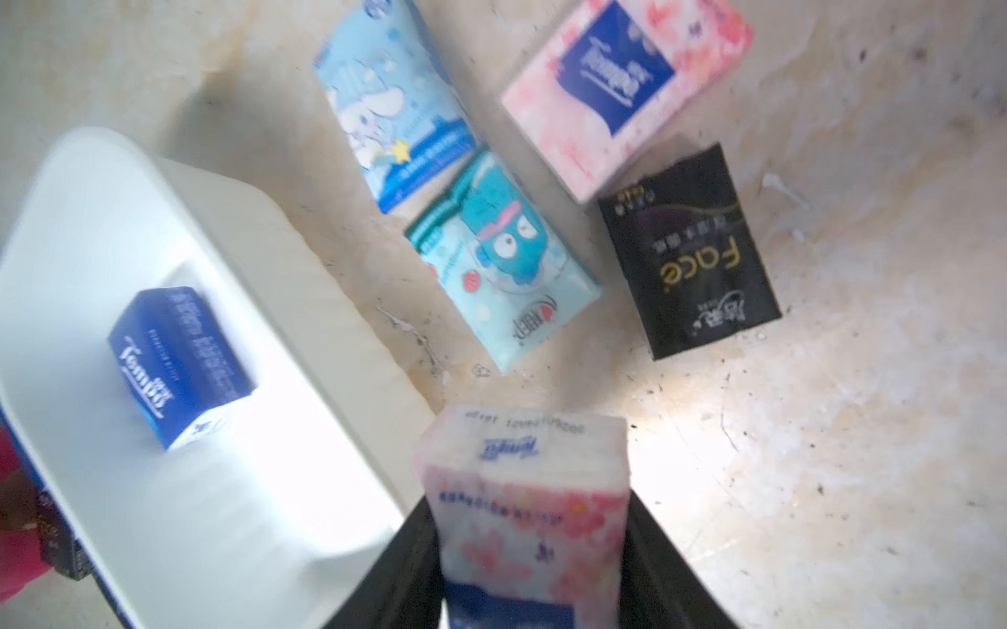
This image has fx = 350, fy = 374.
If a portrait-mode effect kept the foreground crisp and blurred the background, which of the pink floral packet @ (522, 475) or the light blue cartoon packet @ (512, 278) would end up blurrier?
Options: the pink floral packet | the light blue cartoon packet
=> the light blue cartoon packet
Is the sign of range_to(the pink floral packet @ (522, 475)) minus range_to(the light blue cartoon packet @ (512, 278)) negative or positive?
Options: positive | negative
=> negative
